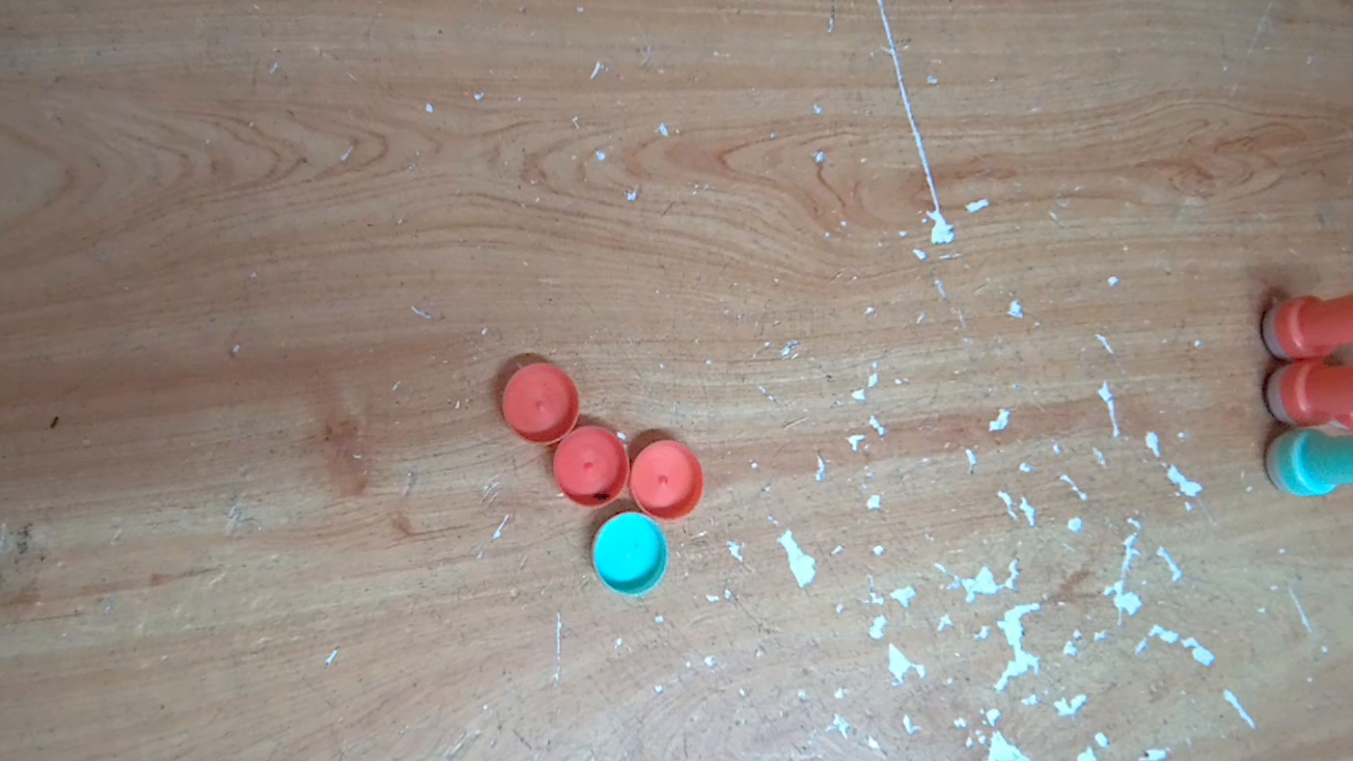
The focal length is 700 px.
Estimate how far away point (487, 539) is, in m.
0.24
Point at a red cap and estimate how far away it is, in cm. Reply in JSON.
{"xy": [592, 466], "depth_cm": 24.6}
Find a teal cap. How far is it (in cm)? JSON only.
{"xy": [627, 552], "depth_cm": 24.5}
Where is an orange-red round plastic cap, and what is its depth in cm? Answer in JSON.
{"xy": [537, 401], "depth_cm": 24.5}
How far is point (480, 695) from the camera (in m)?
0.24
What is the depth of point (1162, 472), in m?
0.29
